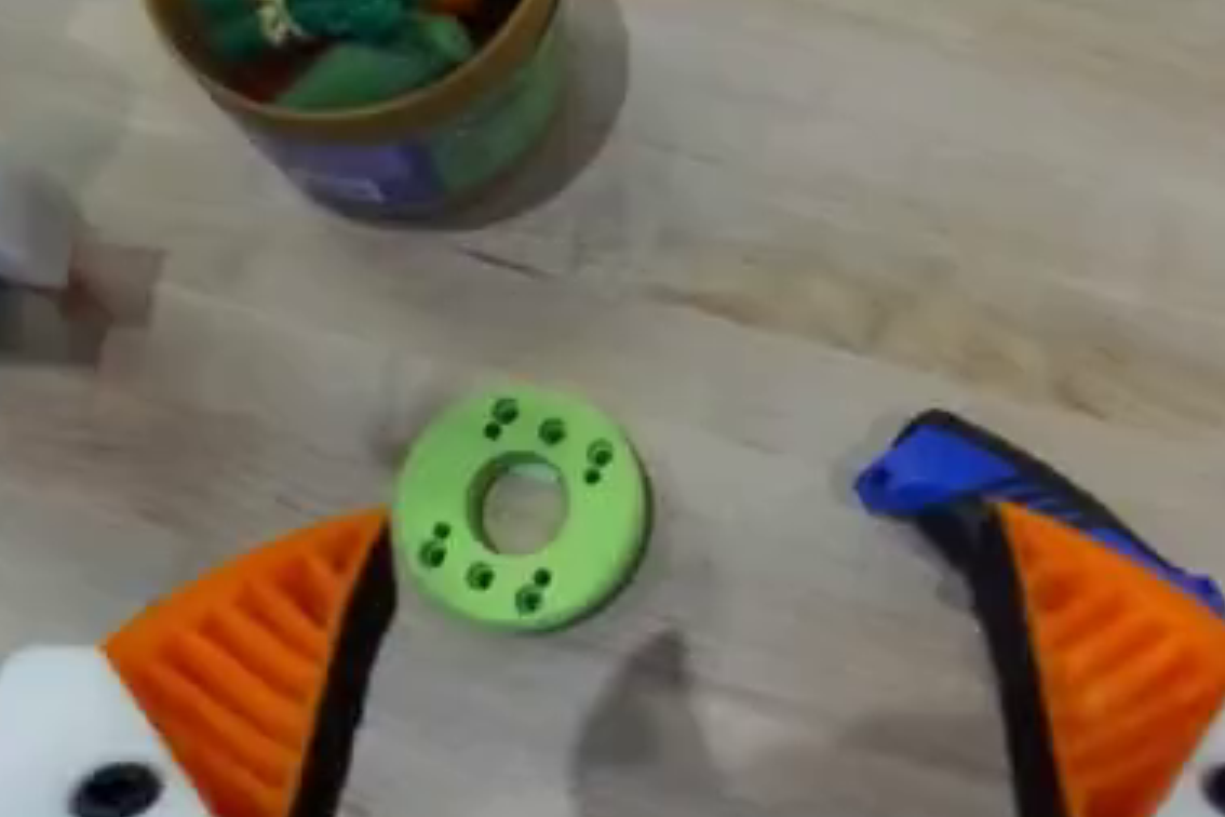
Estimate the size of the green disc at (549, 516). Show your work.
Real span: about 9.0 cm
Endpoints: (399, 479), (642, 539)
Span in the image = sqrt((642 - 399)^2 + (539 - 479)^2) = 250 px
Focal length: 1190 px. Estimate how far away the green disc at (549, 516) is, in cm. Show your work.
Distance from the camera = focal length * real span / span in the image = 1190 * 9.0 / 250 = 42.8 cm
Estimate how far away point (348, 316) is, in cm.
46.5
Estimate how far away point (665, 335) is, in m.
0.45
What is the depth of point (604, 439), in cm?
42.3
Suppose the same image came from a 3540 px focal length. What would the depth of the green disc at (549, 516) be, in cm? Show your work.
Distance from the camera = focal length * real span / span in the image = 3540 * 9.0 / 250 = 127.4 cm
